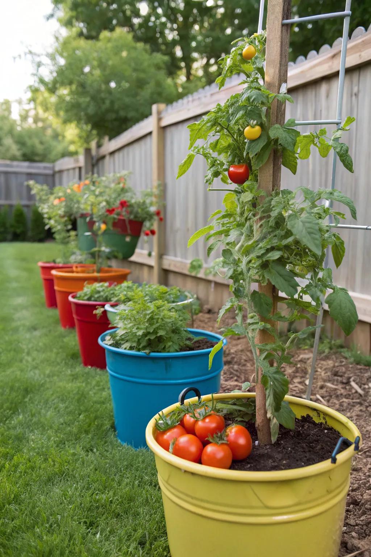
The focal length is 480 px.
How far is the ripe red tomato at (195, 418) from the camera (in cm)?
144.7
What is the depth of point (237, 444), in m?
1.30
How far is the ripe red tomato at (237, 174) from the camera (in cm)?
140.2
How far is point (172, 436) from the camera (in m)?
1.39
